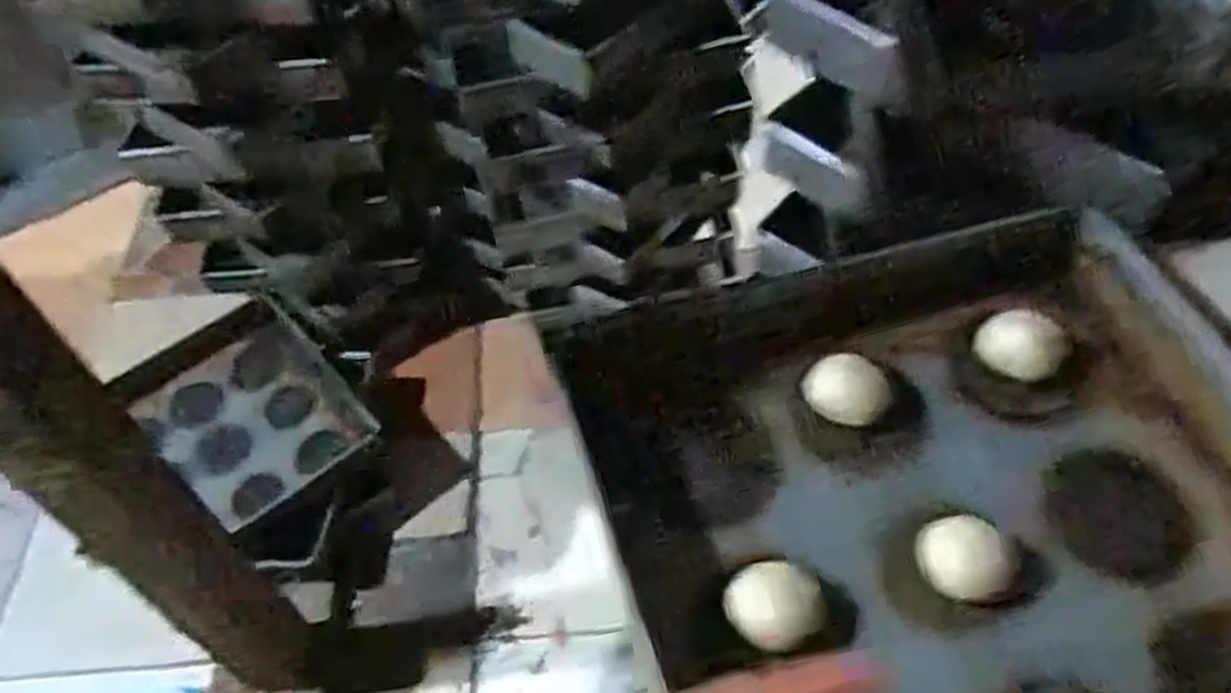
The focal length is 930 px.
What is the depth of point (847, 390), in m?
0.616
